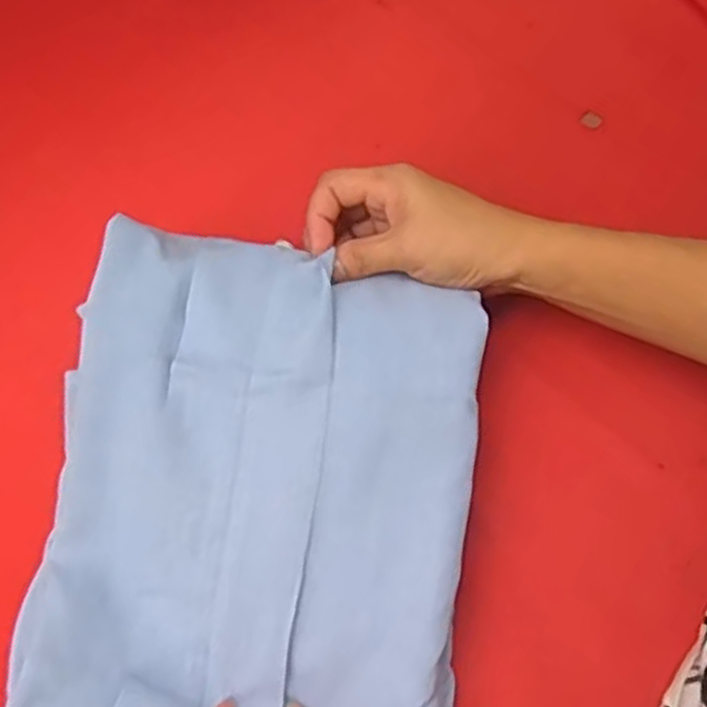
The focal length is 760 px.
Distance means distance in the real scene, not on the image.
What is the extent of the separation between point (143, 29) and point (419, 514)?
0.392 metres

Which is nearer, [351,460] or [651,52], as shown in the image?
[351,460]

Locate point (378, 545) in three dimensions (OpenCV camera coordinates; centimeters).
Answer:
(1.3, 9.3, 37.6)

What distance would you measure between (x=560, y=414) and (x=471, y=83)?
0.231 metres

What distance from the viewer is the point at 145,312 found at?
401mm

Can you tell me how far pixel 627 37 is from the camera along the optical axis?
0.498 metres

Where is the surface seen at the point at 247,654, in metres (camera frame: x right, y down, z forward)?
(-0.051, 0.147, 0.384)

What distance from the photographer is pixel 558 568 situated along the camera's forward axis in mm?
404

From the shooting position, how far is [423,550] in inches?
14.64

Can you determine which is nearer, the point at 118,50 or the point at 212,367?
the point at 212,367

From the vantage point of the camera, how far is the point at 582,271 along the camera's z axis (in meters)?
0.384

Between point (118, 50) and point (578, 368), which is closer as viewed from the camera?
point (578, 368)

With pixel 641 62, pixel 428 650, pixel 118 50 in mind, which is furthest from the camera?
pixel 118 50

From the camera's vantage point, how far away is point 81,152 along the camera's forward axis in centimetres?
53.3

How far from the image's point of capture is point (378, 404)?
1.247 ft

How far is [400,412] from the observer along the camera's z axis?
14.94 inches

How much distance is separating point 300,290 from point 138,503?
0.440ft

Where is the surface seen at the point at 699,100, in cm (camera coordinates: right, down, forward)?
(22.7, -16.7, 48.1)

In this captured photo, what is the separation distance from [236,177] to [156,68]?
0.323 feet

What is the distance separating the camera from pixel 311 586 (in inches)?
14.93

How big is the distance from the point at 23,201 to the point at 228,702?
13.67 inches

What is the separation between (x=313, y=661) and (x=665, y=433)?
8.90 inches

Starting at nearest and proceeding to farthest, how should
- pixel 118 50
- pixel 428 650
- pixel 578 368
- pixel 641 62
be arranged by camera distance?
pixel 428 650 → pixel 578 368 → pixel 641 62 → pixel 118 50
